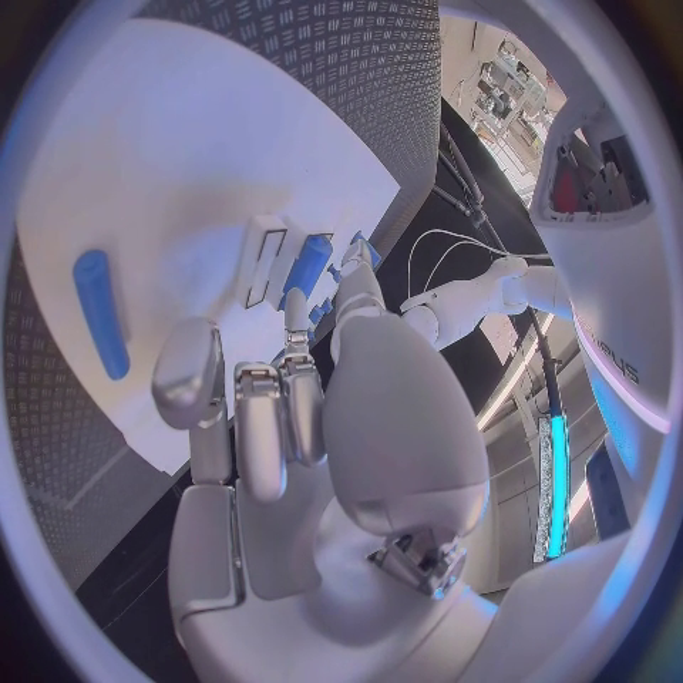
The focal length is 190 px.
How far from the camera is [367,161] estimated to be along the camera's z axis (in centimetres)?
15.0

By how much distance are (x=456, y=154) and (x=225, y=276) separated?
0.77m

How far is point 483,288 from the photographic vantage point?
1.246 feet

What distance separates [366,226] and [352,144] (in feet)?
0.53

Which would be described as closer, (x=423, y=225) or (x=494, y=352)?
(x=423, y=225)

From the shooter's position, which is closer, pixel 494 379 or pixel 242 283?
pixel 242 283

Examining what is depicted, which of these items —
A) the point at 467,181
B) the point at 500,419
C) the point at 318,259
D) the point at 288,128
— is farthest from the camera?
the point at 500,419

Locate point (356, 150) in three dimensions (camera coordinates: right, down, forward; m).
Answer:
(0.018, -0.125, 0.126)

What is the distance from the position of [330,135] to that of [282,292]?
0.10 metres

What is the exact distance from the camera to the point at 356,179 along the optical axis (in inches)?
6.27

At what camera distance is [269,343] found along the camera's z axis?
0.859ft

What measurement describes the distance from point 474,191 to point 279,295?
2.502 feet

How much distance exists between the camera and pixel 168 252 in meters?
0.07

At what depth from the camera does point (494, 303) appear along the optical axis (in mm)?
378

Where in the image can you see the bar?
(101, 312)

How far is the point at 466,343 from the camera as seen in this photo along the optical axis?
977mm

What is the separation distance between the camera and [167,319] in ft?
0.28

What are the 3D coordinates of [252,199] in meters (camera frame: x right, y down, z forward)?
(-0.045, -0.062, 0.088)
